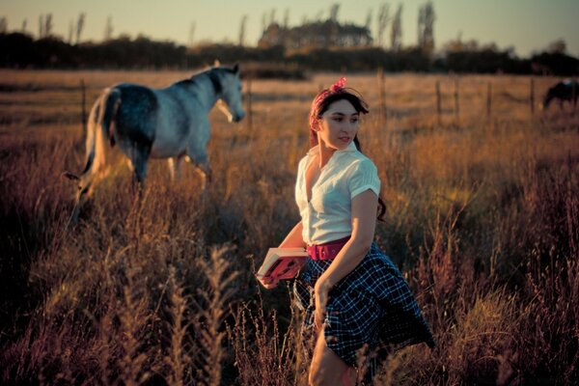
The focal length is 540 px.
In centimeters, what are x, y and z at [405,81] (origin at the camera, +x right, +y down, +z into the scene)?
(816, -782, 3822)

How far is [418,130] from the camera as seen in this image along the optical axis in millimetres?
13844

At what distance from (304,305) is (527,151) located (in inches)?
235

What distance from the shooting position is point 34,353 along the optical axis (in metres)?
2.82

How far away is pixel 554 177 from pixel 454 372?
2957mm

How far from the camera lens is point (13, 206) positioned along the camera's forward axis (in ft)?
17.2

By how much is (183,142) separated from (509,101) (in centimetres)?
2087

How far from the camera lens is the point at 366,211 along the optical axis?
6.53 feet

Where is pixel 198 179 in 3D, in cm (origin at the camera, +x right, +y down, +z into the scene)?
(-102, -16, 611)

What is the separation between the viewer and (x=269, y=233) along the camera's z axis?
194 inches

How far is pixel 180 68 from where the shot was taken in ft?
145

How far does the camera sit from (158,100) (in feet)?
20.2

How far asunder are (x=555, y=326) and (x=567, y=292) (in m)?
0.37

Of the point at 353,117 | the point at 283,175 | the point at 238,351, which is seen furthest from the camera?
the point at 283,175

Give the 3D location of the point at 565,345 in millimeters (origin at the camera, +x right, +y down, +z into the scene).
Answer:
(1559, 862, 3070)

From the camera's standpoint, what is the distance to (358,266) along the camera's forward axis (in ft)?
6.98

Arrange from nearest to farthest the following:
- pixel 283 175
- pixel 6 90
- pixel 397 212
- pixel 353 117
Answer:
pixel 353 117 → pixel 397 212 → pixel 283 175 → pixel 6 90

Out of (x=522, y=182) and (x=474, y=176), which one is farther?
(x=474, y=176)

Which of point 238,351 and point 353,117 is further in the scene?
point 238,351

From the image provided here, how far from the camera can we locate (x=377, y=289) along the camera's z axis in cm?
209

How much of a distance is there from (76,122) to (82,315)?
14049 mm

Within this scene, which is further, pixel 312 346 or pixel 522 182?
pixel 522 182

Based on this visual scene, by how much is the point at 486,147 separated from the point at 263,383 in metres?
6.30
